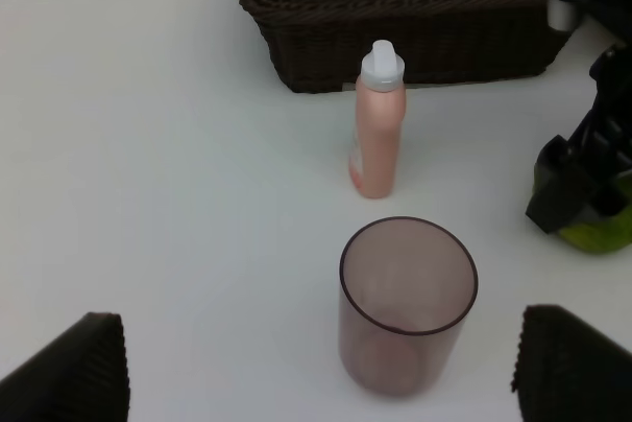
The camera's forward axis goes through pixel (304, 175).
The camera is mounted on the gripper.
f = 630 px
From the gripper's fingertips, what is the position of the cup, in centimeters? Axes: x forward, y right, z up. (24.6, 5.8, -2.8)
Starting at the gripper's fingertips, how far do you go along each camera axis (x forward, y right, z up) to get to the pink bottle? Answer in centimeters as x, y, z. (28.3, 4.6, 8.6)
